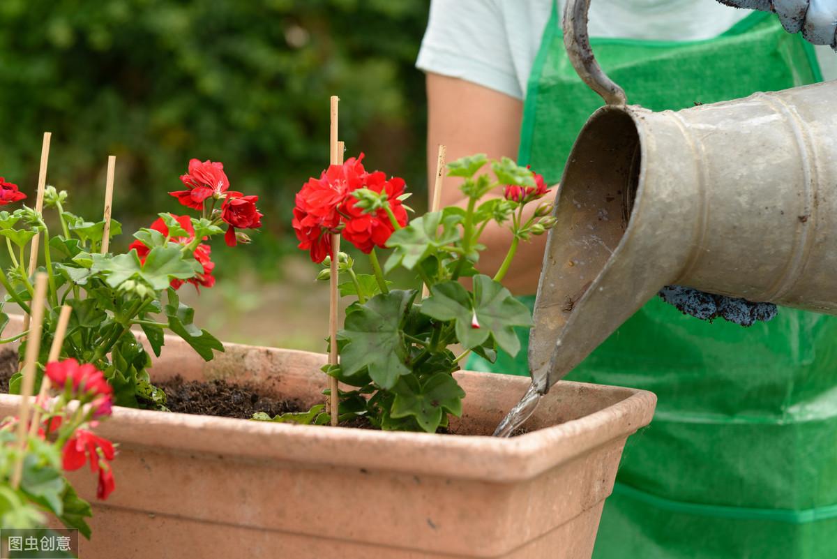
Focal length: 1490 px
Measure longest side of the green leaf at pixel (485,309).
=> Roughly 0.078 metres.
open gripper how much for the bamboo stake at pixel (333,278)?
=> Roughly 0.004 metres.
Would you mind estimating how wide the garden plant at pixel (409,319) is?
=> Roughly 0.186 metres.
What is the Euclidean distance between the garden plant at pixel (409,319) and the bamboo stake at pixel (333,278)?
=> Roughly 0.069 metres.
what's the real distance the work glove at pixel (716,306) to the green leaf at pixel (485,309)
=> Roughly 0.210 metres.
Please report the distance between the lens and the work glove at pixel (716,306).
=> Roughly 1.212 metres.
